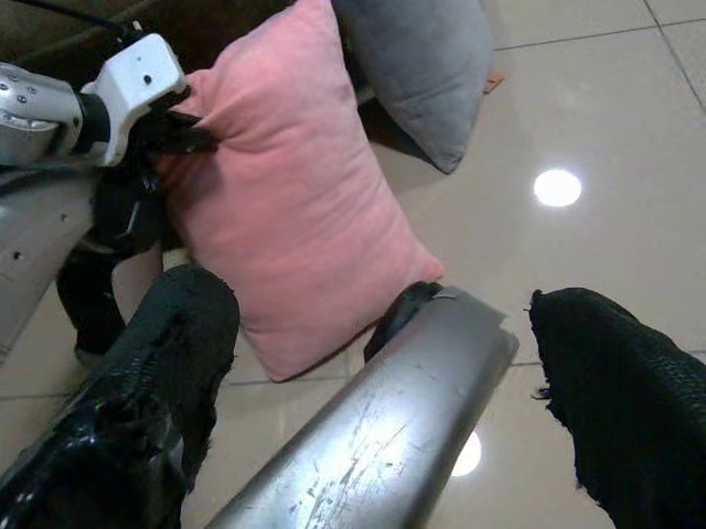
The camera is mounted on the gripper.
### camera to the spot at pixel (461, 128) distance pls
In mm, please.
Approx. 668 millimetres.

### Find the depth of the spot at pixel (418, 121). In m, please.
Approx. 0.645 metres.

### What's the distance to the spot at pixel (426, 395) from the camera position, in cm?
Approx. 20.8 centimetres.

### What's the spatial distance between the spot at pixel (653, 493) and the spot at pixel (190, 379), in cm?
Approx. 7.4 centimetres.

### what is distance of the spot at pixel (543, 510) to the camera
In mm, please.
Approx. 499 millimetres.

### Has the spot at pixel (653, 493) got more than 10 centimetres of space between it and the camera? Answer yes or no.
No.

